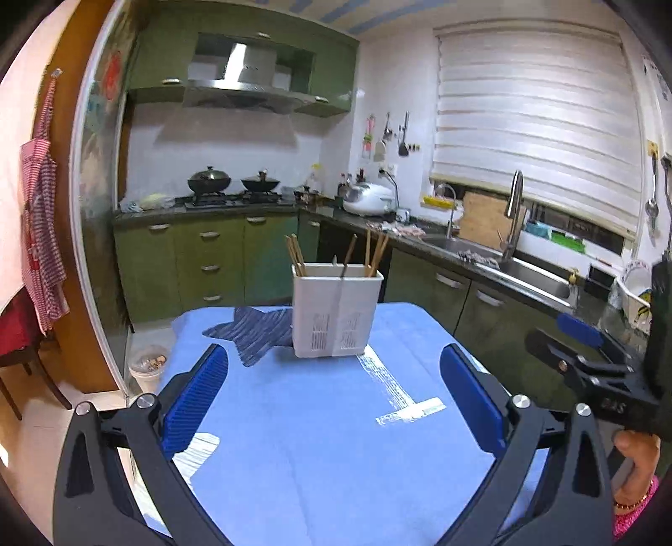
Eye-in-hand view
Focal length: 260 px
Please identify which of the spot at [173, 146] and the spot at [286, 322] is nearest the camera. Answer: the spot at [286, 322]
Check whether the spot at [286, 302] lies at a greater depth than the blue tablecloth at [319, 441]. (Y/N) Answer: Y
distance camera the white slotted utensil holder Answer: 0.42 m
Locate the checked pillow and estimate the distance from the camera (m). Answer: not in this picture
